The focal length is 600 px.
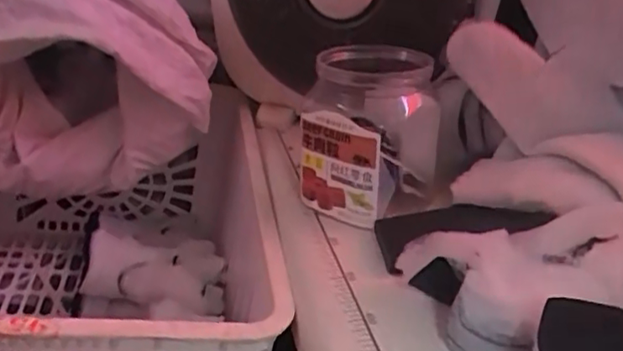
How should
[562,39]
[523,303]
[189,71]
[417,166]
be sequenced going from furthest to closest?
[189,71] → [417,166] → [562,39] → [523,303]

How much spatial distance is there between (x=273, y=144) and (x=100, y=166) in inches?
7.78

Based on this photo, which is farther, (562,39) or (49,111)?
(49,111)

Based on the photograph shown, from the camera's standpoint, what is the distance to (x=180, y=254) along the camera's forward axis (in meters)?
0.720

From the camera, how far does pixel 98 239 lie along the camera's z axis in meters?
0.680

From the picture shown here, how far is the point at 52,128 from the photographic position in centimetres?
66.6

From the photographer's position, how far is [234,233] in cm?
67.2

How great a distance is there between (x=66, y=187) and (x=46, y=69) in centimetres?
13.2

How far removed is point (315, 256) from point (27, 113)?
0.381 meters

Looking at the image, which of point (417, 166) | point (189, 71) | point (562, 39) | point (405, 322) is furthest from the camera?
point (189, 71)

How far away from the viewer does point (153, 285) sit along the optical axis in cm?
64.2

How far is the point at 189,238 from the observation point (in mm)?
751

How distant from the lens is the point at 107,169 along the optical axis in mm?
682

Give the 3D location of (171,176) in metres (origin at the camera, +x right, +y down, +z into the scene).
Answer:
(-0.194, 0.002, 0.834)

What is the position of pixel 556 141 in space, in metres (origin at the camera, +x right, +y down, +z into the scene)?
(0.195, -0.027, 0.479)

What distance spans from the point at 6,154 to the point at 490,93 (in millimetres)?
507

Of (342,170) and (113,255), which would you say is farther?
(113,255)

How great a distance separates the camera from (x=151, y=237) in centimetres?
80.7

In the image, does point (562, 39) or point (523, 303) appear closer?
point (523, 303)

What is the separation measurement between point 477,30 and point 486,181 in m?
0.117

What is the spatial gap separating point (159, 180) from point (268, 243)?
382 mm

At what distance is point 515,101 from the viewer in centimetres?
54.9

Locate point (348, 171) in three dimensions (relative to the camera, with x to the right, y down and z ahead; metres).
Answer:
(0.029, -0.003, 0.482)
